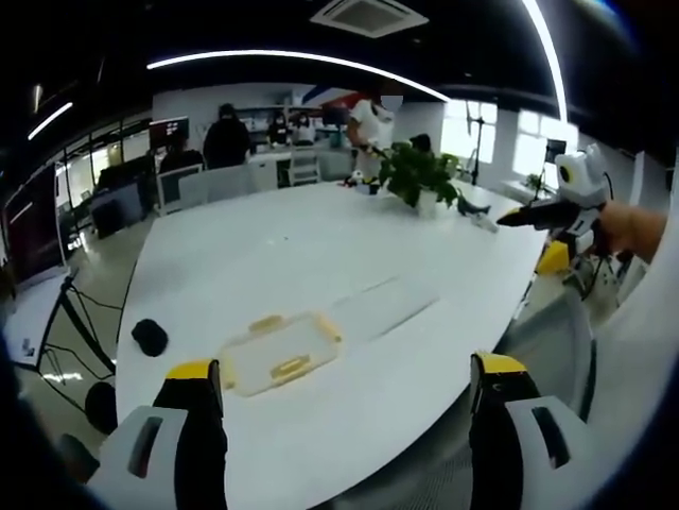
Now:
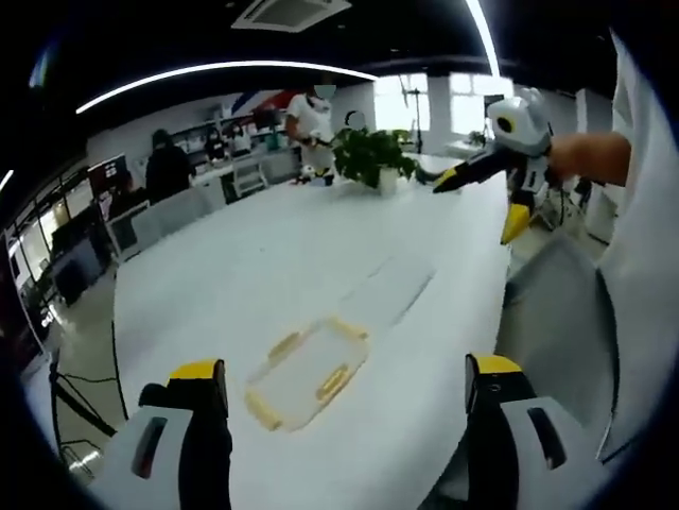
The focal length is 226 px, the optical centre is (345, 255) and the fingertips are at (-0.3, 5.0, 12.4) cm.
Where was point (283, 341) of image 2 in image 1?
[265, 320]
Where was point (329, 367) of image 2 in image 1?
[296, 354]
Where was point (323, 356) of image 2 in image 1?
[294, 343]
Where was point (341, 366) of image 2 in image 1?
[303, 356]
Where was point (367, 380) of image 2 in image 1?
[327, 378]
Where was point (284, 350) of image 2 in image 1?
[266, 328]
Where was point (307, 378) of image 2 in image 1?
[273, 357]
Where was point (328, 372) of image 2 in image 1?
[289, 357]
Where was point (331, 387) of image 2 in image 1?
[288, 371]
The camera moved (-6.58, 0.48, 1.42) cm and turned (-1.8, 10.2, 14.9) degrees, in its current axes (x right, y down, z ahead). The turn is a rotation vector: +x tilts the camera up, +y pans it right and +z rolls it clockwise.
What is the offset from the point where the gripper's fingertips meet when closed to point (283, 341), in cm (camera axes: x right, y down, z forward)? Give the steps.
Same point in image 1: (265, 320)
Lens distortion: small
Corrected for the turn = (265, 320) rotated by (1.8, -10.2, -14.9) degrees = (238, 342)
Disparity in x = 238 - 283 = -45 px
Pixels from centre = 238 - 345 = -107 px
Depth = (focal length * move right - pixels from centre * move ahead) / disparity = (226 * (-6.58) - (-107) * 1.42) / (-45) = (-1487.08 - (-151.94)) / (-45) = -1335.14 / (-45) = 29.7 cm
Right of the camera ~ -8.8 cm
Down from the camera ~ 12.3 cm
From the fingertips = (right, down, depth) - fingertips = (-8.8, 12.3, 29.7) - (-0.3, 5.0, 12.4) = (-8.5, 7.3, 17.3) cm
Is that point where the fingertips would close? no
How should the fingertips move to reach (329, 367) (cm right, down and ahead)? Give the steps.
Same point in image 1: (296, 354)
Lens distortion: small
Corrected for the turn = (296, 354) rotated by (1.8, -10.2, -14.9) degrees = (281, 365)
Disparity in x = 281 - 329 = -48 px
Pixels from centre = 281 - 345 = -64 px
Depth = (focal length * move right - pixels from centre * move ahead) / disparity = (226 * (-6.58) - (-64) * 1.42) / (-48) = (-1487.08 - (-90.88)) / (-48) = -1396.2 / (-48) = 29.1 cm
Right of the camera ~ -2.2 cm
Down from the camera ~ 15.7 cm
From the fingertips = (right, down, depth) - fingertips = (-2.2, 15.7, 29.1) - (-0.3, 5.0, 12.4) = (-1.9, 10.7, 16.7) cm
Is that point where the fingertips would close? no
